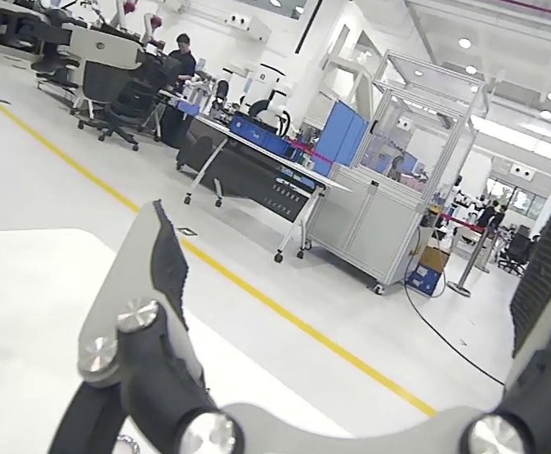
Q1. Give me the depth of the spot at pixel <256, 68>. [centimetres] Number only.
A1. 458.7

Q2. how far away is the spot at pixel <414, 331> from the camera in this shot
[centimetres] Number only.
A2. 280.1

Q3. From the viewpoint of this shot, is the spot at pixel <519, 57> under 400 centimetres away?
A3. Nope

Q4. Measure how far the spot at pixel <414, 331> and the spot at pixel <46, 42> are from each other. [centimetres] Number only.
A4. 290.6

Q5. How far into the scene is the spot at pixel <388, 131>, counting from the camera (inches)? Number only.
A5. 142.3

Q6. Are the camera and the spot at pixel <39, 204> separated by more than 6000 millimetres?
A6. Nope

